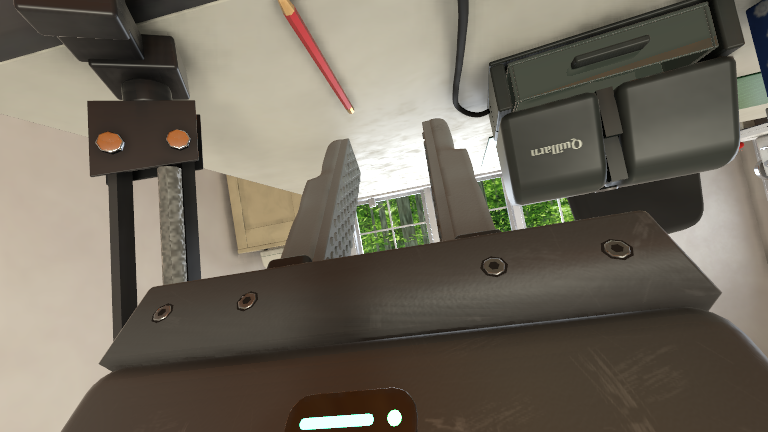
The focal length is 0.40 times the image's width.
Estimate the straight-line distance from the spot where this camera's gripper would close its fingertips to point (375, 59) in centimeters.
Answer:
12.9

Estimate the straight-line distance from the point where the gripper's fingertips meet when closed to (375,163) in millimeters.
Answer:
450

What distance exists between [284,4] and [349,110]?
149 millimetres

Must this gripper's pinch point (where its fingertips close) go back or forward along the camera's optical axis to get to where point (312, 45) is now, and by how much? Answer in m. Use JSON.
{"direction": "forward", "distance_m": 0.054}

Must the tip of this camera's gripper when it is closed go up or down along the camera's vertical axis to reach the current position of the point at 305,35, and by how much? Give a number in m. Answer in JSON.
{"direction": "up", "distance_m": 0.077}

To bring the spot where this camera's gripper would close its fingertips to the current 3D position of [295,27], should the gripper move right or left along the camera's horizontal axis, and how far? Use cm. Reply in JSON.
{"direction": "left", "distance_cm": 5.3}

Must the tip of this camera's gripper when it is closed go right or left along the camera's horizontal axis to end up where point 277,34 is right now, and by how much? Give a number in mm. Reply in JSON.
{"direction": "left", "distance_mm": 68}

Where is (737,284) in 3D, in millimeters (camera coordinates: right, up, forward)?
(2757, -534, 2508)

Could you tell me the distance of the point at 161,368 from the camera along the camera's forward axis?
60 mm

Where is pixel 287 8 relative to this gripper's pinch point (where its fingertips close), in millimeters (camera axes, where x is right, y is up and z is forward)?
(-53, 78, 19)

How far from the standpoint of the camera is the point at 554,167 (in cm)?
28.2

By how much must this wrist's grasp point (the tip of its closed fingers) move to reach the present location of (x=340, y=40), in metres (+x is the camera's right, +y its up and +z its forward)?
(-0.031, 0.085, 0.064)

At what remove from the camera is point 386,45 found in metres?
0.23

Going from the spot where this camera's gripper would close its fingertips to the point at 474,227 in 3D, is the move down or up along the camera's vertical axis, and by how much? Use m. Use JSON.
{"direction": "down", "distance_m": 0.034}

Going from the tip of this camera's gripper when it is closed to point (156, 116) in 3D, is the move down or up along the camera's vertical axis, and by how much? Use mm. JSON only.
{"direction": "up", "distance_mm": 25}

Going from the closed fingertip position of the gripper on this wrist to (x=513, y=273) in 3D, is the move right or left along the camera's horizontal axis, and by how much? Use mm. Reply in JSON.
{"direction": "right", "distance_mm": 20}

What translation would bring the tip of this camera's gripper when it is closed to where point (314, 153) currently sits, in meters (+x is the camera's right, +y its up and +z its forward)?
(-0.102, 0.058, 0.310)

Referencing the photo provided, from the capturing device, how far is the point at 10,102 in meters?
0.21
